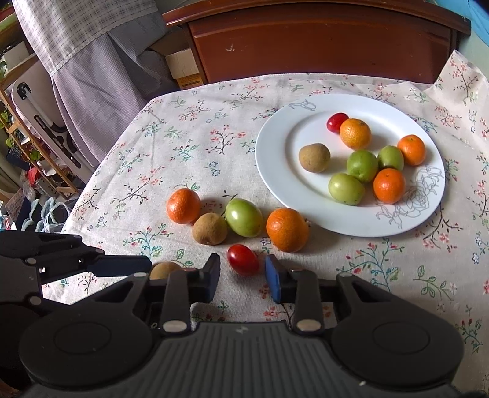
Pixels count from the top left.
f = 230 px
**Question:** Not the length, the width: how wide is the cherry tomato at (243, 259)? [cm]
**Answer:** 1.9 cm.

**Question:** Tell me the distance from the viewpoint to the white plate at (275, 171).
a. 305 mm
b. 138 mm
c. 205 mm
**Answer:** c. 205 mm

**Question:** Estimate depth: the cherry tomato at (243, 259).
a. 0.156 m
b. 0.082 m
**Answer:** a. 0.156 m

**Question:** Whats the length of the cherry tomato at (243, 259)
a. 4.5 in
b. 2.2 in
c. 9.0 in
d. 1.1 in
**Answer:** d. 1.1 in

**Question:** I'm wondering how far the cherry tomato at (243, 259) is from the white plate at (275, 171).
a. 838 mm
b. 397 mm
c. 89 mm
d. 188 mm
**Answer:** c. 89 mm

